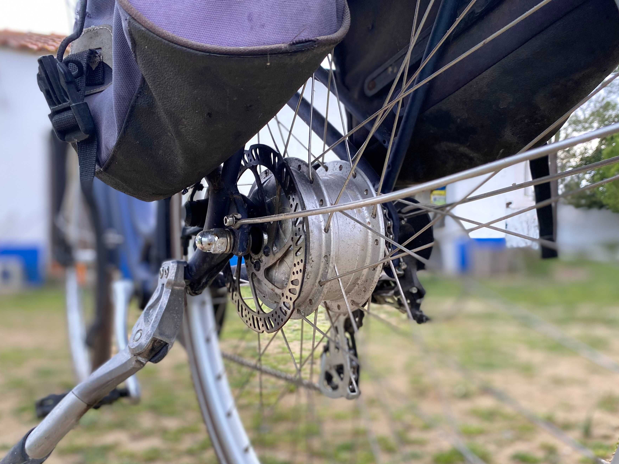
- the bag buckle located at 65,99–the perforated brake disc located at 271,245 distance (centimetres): 21.3
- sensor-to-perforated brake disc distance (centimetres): 74.5
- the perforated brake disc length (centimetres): 16.0
